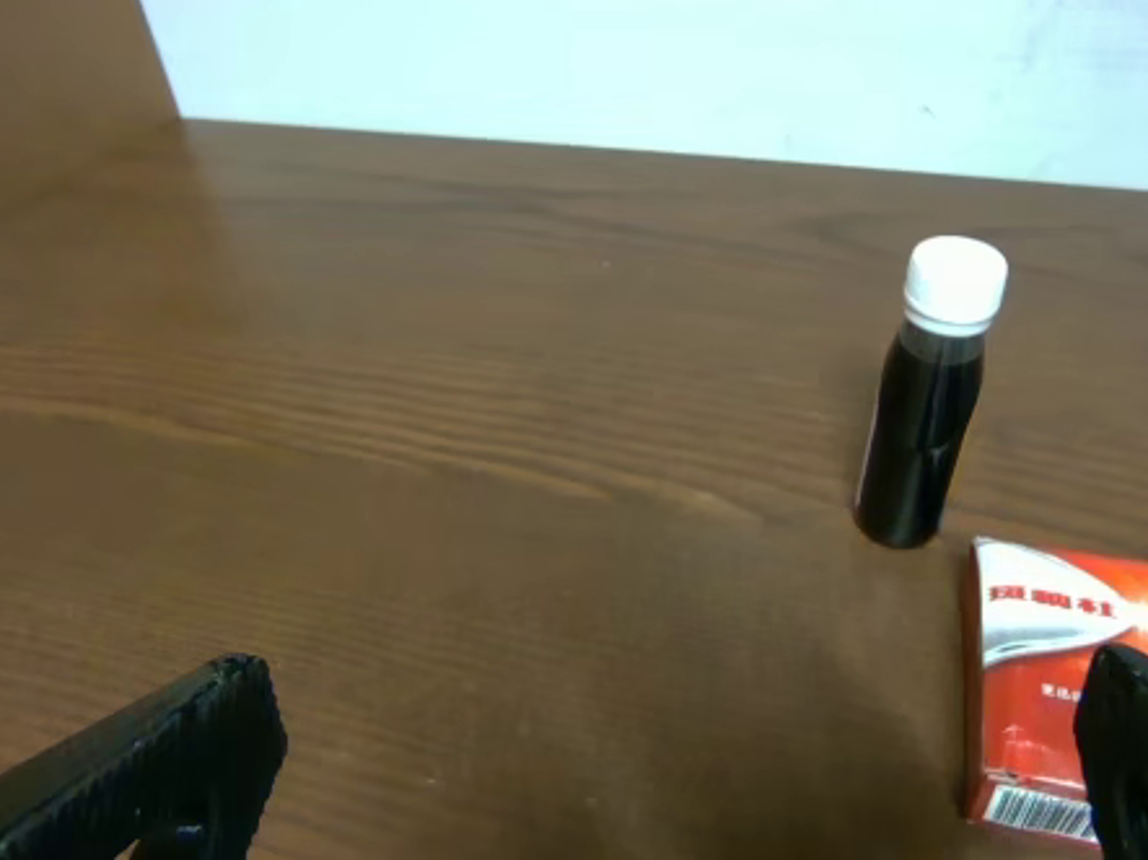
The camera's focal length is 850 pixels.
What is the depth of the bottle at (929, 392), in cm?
27.4
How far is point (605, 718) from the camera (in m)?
0.26
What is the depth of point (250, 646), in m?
0.28
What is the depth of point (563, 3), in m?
0.56
